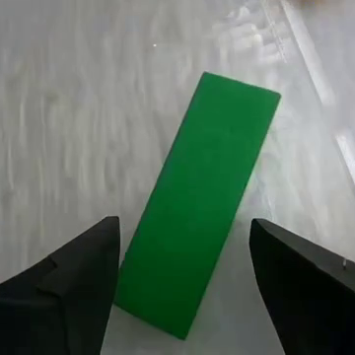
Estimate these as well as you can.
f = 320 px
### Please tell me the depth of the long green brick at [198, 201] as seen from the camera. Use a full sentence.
The camera depth at the long green brick at [198, 201] is 11.2 centimetres.

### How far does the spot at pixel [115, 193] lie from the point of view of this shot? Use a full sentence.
Seen from the camera, the spot at pixel [115, 193] lies at a depth of 13.1 centimetres.

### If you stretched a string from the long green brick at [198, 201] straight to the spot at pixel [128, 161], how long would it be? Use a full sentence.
A straight line from the long green brick at [198, 201] to the spot at pixel [128, 161] would be 3.8 centimetres long.

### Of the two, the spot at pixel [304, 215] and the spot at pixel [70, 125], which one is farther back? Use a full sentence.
From the camera's viewpoint, the farther of the spot at pixel [304, 215] and the spot at pixel [70, 125] is the spot at pixel [70, 125].

